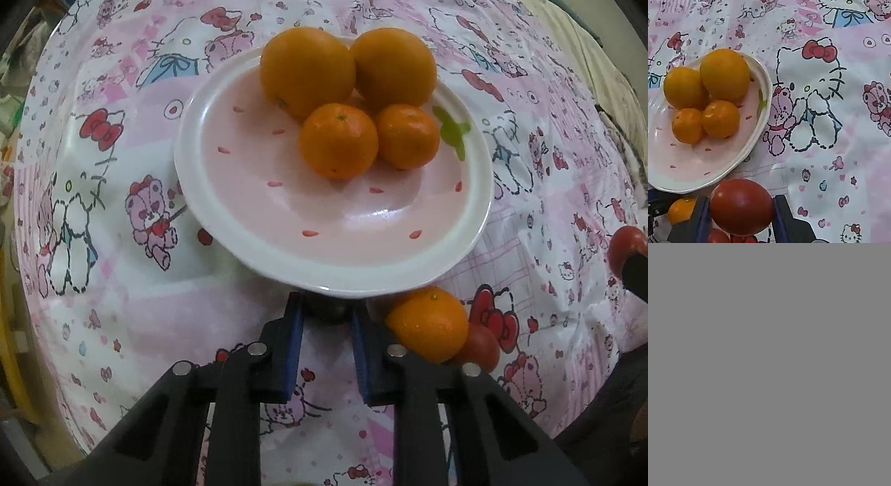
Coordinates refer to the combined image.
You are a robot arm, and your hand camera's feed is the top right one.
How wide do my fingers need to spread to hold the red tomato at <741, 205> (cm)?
2.9 cm.

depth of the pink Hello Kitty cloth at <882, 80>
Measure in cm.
19.0 cm.

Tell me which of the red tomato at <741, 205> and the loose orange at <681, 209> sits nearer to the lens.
The red tomato.

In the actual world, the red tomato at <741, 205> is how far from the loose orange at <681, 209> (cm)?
13.2 cm.

